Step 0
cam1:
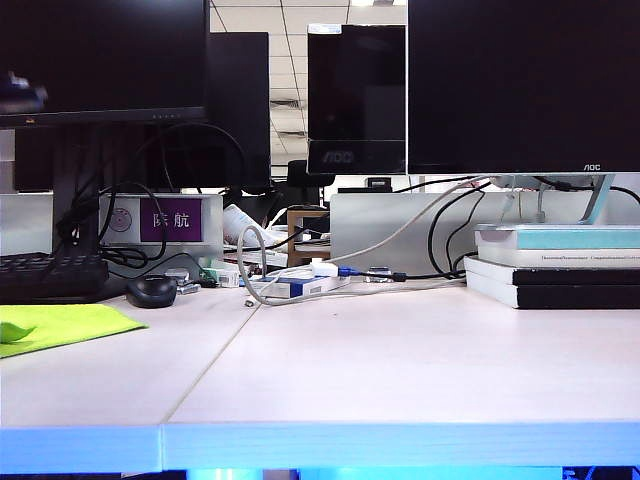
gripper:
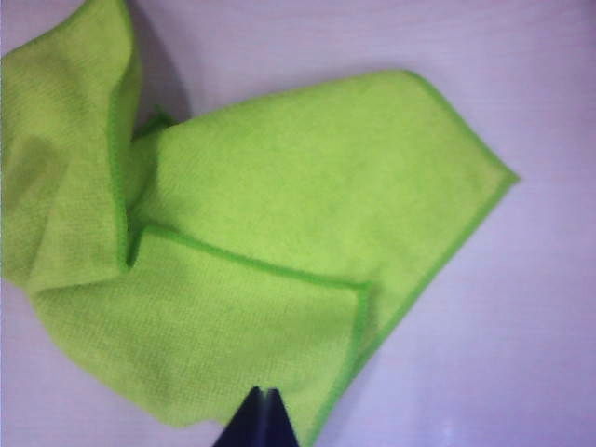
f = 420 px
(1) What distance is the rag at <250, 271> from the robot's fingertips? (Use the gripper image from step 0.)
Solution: 4.6 inches
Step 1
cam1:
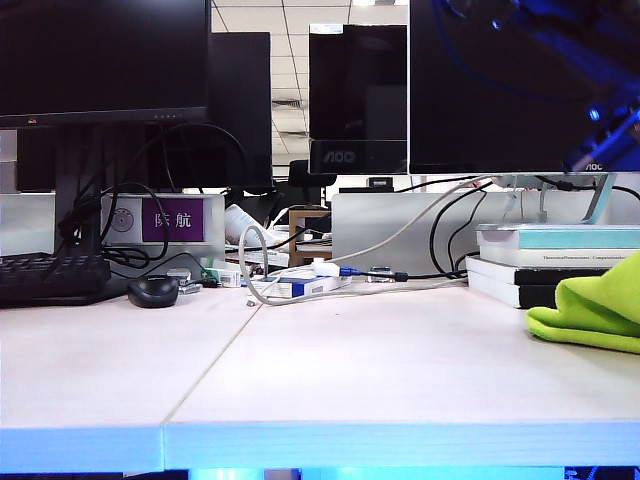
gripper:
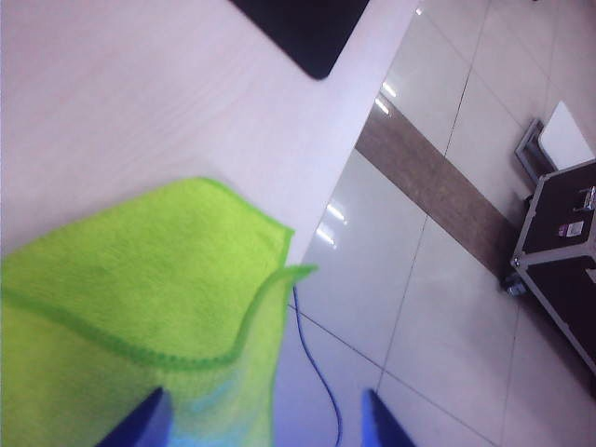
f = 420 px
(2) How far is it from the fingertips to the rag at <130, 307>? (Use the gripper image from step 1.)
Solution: 5.6 inches
